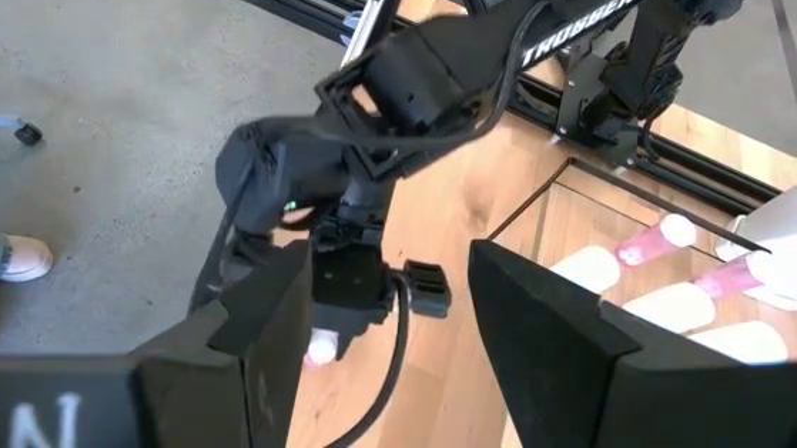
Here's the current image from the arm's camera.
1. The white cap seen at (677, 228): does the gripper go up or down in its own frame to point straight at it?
down
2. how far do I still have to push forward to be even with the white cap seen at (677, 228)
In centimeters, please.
24.2
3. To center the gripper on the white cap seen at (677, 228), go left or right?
right
